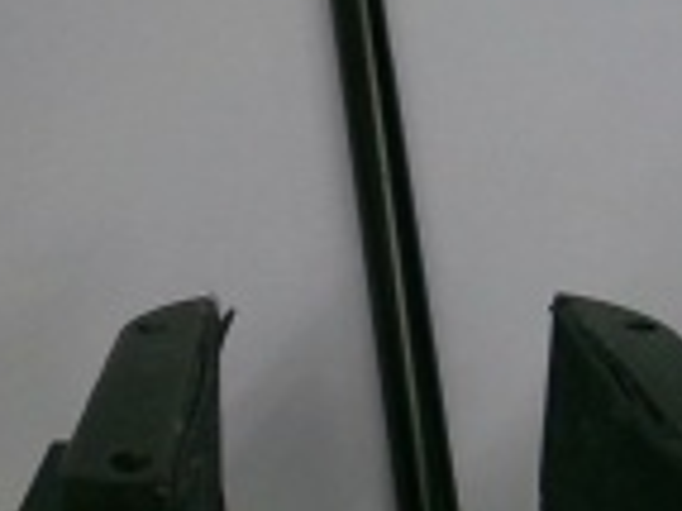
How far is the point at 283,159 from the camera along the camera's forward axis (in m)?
0.140

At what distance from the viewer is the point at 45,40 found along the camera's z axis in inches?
5.59

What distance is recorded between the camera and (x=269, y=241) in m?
0.137

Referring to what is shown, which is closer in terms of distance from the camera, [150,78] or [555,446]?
[555,446]

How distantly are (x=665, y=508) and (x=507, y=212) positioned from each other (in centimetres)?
6.9

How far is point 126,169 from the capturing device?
0.138 m

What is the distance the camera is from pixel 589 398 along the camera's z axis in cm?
9.0

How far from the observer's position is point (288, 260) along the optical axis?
13.6 centimetres

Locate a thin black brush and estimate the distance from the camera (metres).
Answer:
(407, 346), 0.132 metres

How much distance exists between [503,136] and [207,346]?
67 mm

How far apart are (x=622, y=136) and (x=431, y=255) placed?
0.032 metres

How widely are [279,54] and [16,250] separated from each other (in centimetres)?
4.5

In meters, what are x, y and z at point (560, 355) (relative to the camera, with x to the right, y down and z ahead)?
(0.020, 0.009, 0.096)

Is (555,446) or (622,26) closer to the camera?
(555,446)

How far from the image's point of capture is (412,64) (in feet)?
0.479

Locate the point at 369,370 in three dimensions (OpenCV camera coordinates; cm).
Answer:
(0.3, 1.5, 13.3)

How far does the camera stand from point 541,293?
138mm

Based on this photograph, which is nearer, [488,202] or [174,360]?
[174,360]
